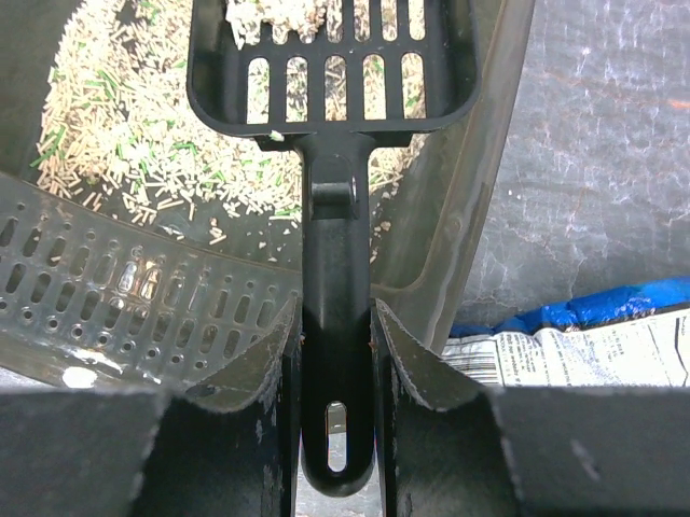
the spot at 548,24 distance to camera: 313 mm
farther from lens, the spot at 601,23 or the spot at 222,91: the spot at 601,23
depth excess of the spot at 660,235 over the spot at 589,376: 102 mm
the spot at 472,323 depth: 282 mm
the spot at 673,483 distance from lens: 30 mm
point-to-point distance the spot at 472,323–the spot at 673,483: 261 mm
